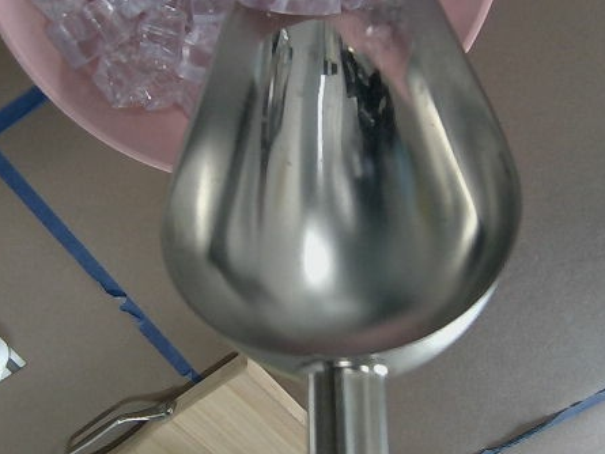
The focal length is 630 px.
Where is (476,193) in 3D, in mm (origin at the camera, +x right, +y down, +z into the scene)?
(46, -9, 166)

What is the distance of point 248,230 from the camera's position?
16.6 centimetres

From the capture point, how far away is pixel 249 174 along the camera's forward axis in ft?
0.571

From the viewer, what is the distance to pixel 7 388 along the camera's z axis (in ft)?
1.370

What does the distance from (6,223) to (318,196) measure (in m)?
0.273

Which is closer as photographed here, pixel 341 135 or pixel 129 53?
pixel 341 135

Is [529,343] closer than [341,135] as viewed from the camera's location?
No

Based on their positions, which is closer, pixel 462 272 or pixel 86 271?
pixel 462 272

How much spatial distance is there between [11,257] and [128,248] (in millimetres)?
70

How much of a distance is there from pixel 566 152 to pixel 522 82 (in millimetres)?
56

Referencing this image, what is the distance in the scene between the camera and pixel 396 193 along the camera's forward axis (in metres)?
0.160

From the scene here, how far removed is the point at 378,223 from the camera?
156 millimetres

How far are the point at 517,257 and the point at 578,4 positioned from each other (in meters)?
0.158

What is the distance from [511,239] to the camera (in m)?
0.172

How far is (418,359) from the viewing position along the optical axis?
0.148 metres

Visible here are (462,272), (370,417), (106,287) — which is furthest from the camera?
(106,287)

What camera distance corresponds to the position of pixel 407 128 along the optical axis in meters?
0.171

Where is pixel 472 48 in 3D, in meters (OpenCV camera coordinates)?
(0.095, -0.100, 0.354)

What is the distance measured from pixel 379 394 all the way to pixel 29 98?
0.284 metres

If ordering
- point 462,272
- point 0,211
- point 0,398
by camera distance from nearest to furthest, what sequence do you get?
point 462,272
point 0,211
point 0,398

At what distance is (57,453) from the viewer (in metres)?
0.445

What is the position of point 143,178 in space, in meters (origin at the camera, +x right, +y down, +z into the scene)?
(-0.093, -0.028, 0.366)

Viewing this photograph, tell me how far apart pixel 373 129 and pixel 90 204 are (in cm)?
24.6
